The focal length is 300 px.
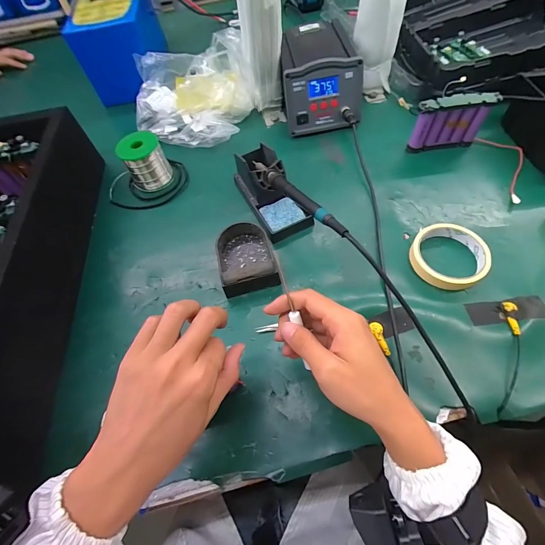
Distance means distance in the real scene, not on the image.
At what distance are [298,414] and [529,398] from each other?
23.5 centimetres

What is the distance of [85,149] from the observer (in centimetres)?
51.3

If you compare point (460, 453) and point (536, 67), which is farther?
point (536, 67)

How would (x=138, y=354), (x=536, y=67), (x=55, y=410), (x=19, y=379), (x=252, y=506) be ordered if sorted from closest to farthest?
(x=138, y=354)
(x=19, y=379)
(x=55, y=410)
(x=252, y=506)
(x=536, y=67)

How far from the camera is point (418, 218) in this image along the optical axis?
0.436m

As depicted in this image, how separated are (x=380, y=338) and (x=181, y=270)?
28.1cm

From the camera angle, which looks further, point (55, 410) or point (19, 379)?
point (55, 410)

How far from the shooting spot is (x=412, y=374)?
0.340 metres

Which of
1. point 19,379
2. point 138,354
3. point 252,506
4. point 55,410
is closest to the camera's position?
point 138,354

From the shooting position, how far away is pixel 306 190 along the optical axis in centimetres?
48.6

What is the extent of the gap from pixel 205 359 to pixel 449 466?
195 millimetres

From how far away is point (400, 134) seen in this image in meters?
0.557

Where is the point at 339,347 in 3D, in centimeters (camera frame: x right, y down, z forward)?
(5.5, 6.1, 24.7)

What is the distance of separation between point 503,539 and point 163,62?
0.816 metres

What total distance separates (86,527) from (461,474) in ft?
0.830

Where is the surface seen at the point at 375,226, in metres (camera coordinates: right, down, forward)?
(0.148, -0.066, 0.438)

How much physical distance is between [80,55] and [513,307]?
80.8 cm

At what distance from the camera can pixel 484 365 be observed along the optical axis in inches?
12.92

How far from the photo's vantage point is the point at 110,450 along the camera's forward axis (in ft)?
0.668

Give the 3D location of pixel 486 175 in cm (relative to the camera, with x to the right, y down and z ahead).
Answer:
(33.3, -15.1, 47.2)

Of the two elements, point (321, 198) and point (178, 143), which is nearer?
point (321, 198)

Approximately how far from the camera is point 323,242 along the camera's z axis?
0.438 metres

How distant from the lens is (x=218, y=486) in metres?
0.306
